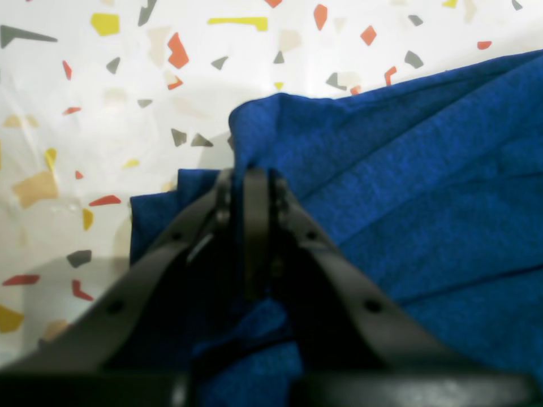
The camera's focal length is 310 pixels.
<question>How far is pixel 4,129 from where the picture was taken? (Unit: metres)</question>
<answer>~0.126 m</answer>
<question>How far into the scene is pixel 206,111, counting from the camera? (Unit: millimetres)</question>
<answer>~143 mm</answer>
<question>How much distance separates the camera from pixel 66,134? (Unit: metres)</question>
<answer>~0.131 m</answer>
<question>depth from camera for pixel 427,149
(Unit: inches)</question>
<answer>~5.5 in</answer>
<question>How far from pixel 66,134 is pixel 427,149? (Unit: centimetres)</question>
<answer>~16.0 cm</answer>
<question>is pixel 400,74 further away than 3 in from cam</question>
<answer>yes</answer>
